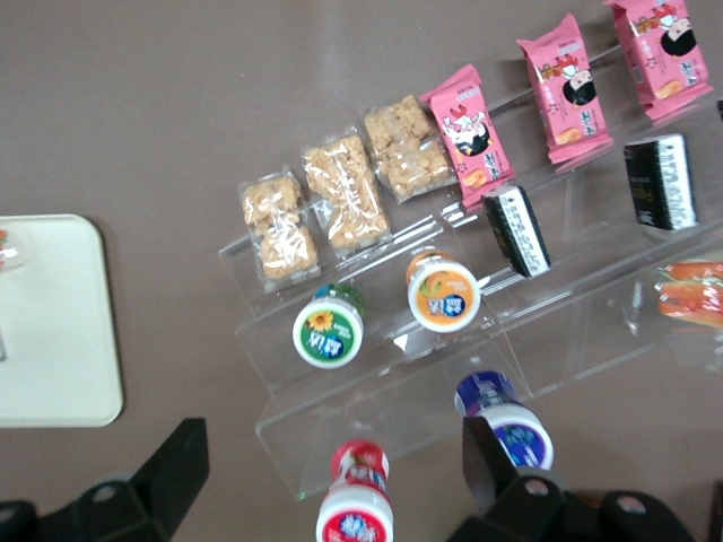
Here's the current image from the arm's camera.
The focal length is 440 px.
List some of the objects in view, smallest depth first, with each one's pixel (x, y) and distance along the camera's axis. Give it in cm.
- red and white bottle: [356, 507]; 29.6 cm
- orange food package: [689, 291]; 32.1 cm
- orange and white bottle: [444, 296]; 33.4 cm
- pink snack packet: [663, 57]; 39.1 cm
- pink snack packet: [558, 64]; 39.7 cm
- pink snack packet: [459, 107]; 40.7 cm
- wrapped peanut snack bar: [409, 156]; 44.0 cm
- wrapped peanut snack bar: [350, 212]; 44.7 cm
- wrapped peanut snack bar: [275, 212]; 45.3 cm
- white plastic tray: [60, 368]; 54.6 cm

